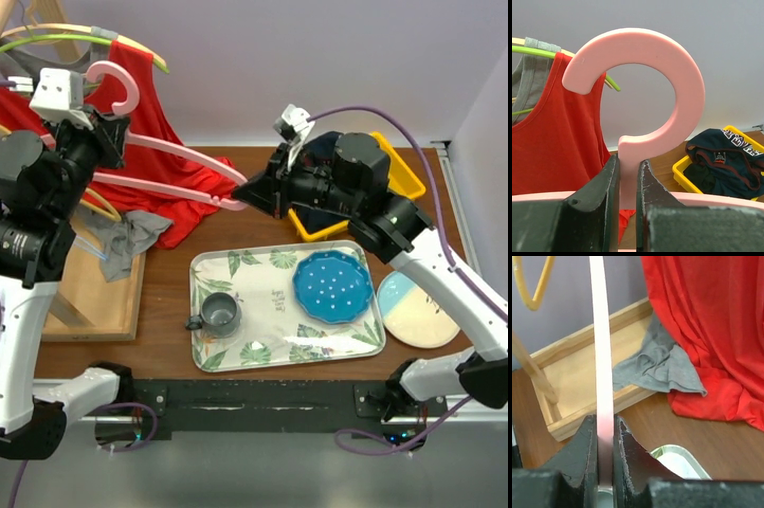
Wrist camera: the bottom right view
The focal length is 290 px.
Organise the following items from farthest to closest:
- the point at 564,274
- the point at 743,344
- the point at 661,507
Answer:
the point at 564,274
the point at 743,344
the point at 661,507

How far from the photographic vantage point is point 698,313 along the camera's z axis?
580mm

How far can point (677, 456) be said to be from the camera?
544mm

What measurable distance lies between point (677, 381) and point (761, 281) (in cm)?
23.3

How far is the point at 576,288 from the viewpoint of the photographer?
0.699 m

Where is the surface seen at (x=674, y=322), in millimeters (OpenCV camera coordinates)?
(76, -127, 624)

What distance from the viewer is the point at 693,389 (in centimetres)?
57.5

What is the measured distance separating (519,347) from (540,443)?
0.222 m

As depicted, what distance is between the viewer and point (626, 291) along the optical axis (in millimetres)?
771

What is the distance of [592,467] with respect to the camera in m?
0.080

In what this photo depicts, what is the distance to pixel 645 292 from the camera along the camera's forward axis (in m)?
0.800

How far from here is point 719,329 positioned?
1.837 ft

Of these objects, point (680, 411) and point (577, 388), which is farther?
point (577, 388)

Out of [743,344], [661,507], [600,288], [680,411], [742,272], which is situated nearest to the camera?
[661,507]

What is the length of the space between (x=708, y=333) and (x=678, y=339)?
2.43 inches

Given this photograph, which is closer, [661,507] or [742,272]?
[661,507]

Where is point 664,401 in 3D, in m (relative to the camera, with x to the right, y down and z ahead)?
(0.056, 0.042, 0.621)

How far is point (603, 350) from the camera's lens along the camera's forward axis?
0.119m

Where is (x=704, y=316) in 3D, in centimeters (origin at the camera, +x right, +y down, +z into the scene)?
(12.9, -12.8, 57.7)

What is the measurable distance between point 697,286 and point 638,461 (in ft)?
1.703

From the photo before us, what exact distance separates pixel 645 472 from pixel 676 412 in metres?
0.522

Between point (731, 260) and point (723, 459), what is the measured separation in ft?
1.093

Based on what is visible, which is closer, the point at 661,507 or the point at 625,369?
the point at 661,507
